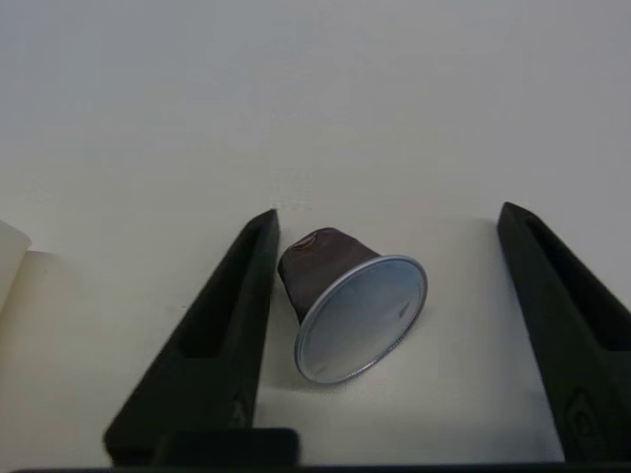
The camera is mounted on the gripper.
Camera-to-coffee capsule at x=344, y=299 range in centimeters? Answer: about 8.8 centimetres
Find how much deeper the spot at x=582, y=100 is than the spot at x=386, y=295 in this image. Report lengths in centimeters. Answer: about 4.1 centimetres
How far from the spot at x=366, y=395 is the coffee capsule at x=344, y=299 in centimeters? Answer: about 3.3 centimetres
is the spot at x=502, y=334 further away than 6.4 centimetres from cam Answer: yes
Estimate the distance from the camera to the spot at x=585, y=344. Report lengths in centimeters. Answer: about 7.2 centimetres
Distance from camera to the spot at x=366, y=395: does it exceed 20 centimetres? Answer: no
Can you tell how far the spot at x=618, y=207 is from the camera in centimeters? Answer: about 11.7 centimetres
What is the distance between the camera and the spot at x=303, y=392 in centimeters? Answer: about 10.9 centimetres
